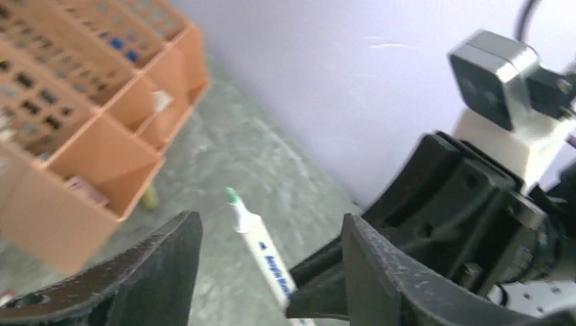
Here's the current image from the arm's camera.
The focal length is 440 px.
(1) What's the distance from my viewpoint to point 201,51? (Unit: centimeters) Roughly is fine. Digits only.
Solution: 57
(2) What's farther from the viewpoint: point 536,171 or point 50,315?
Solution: point 536,171
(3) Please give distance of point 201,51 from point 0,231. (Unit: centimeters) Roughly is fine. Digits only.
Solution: 33
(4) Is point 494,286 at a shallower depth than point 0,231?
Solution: yes
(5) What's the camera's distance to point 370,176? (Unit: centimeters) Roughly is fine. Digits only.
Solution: 79
